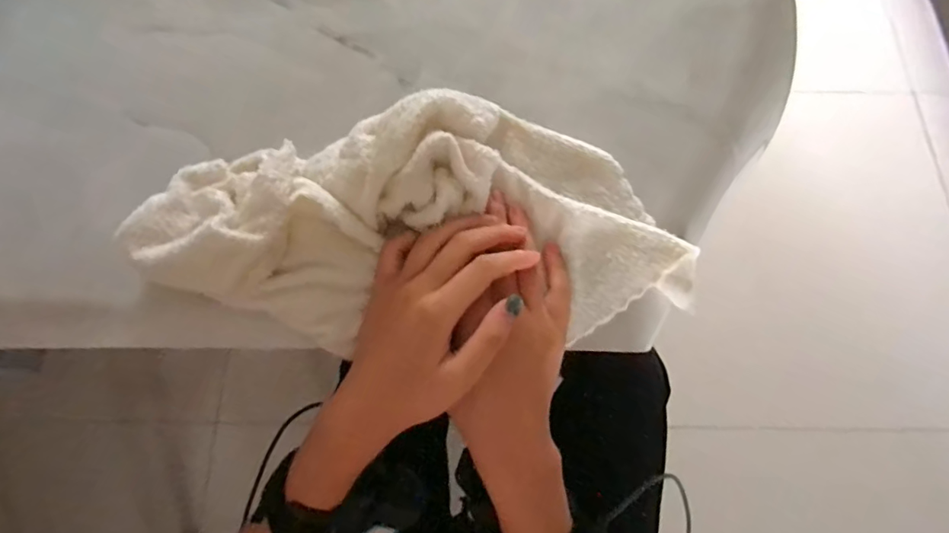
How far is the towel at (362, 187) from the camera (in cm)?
32.2
